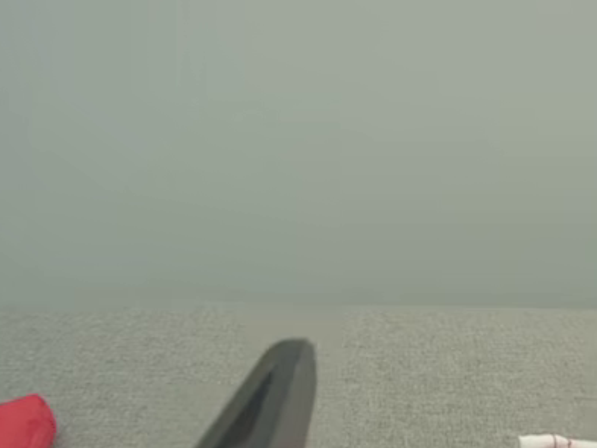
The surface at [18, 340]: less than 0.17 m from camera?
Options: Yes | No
No
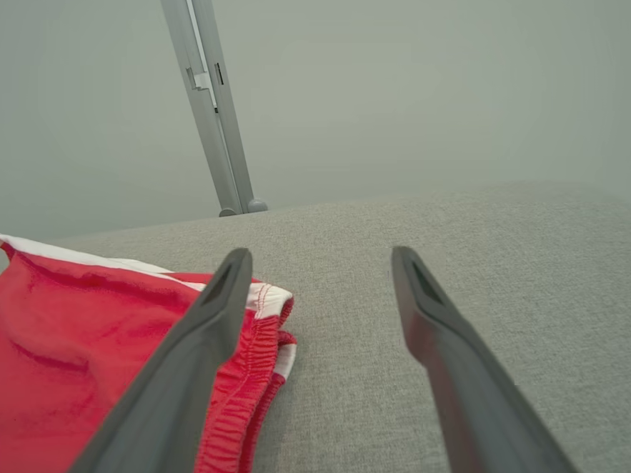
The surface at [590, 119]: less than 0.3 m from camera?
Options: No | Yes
No
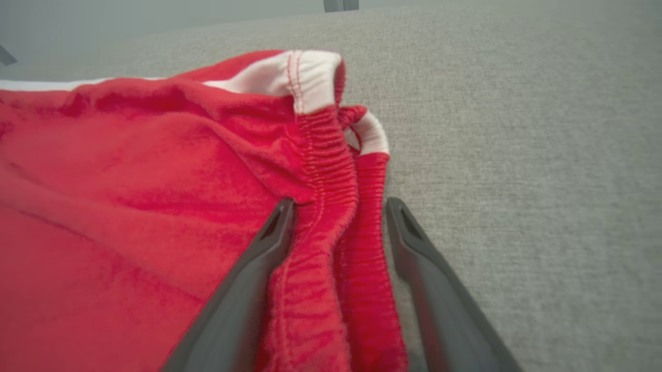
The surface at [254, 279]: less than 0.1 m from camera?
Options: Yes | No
Yes
